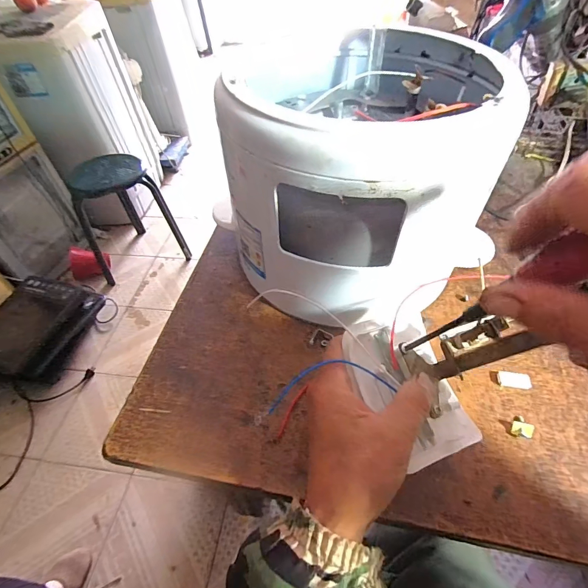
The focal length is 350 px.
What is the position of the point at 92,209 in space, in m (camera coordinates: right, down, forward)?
(-0.852, -0.359, 1.499)

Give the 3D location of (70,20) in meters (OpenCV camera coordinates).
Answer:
(-0.811, -0.994, 1.287)

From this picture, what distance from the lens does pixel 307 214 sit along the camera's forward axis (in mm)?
292

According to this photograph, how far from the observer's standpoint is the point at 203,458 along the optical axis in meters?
0.290

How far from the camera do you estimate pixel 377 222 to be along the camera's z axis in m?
0.280

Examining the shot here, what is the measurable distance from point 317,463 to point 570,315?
169 millimetres

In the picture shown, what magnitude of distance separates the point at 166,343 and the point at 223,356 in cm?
6.1

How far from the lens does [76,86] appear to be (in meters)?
1.290

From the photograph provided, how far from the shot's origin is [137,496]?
950mm

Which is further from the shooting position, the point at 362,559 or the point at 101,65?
the point at 101,65

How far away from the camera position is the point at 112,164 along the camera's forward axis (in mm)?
1333

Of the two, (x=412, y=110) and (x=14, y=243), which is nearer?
(x=412, y=110)

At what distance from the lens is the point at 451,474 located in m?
0.282

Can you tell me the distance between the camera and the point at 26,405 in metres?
1.016

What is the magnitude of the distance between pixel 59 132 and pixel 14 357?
0.841 metres

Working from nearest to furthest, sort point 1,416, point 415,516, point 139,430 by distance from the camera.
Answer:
point 415,516 → point 139,430 → point 1,416

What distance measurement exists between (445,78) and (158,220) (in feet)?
5.155

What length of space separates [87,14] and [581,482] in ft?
6.278

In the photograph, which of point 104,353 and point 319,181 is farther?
point 104,353

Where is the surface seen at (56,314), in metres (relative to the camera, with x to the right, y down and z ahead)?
(-0.729, 0.064, 1.086)

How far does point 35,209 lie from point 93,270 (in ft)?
0.974

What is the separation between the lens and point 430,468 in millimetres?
287

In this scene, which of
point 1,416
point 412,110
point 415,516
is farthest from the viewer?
point 1,416
